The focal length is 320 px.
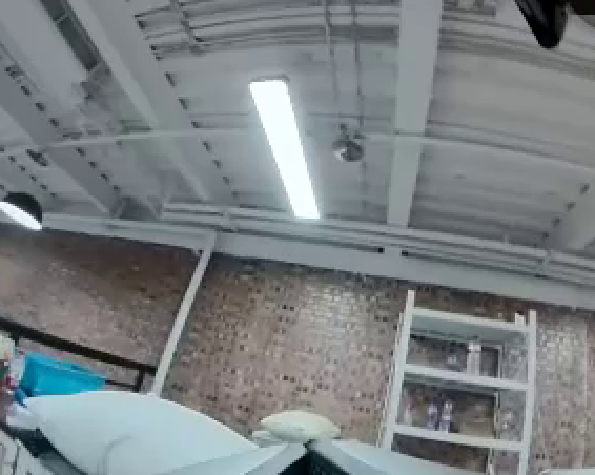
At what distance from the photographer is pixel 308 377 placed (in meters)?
2.74

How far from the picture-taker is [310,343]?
9.495 ft

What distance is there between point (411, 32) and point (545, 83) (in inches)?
39.82

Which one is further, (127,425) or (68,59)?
(68,59)

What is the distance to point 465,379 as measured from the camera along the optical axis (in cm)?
193.0

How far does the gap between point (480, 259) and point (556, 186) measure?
943 millimetres

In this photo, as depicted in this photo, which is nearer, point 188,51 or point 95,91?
point 188,51

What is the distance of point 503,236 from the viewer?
9.758 feet

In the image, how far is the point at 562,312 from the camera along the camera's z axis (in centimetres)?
254.4

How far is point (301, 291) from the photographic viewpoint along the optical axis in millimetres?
3184

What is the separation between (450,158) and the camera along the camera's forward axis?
2.38 m

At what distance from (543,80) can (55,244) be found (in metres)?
5.92

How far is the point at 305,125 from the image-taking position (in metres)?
2.50

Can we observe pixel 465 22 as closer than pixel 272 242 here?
Yes

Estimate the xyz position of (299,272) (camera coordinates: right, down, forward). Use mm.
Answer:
(20, 361, 3294)

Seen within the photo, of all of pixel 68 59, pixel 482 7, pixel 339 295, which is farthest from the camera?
pixel 339 295

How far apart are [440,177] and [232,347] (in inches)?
99.08

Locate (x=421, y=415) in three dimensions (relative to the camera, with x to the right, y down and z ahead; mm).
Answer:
(1068, 1524, 2354)

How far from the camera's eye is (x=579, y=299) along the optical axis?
255.7 centimetres

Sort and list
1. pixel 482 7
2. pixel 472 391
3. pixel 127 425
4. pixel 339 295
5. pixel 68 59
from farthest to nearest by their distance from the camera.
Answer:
pixel 339 295, pixel 472 391, pixel 68 59, pixel 482 7, pixel 127 425

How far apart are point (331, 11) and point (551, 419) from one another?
11.959 feet

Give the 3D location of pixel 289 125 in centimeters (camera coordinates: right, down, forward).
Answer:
(-4.9, -62.3, 172.9)

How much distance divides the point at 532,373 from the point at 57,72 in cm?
420.7
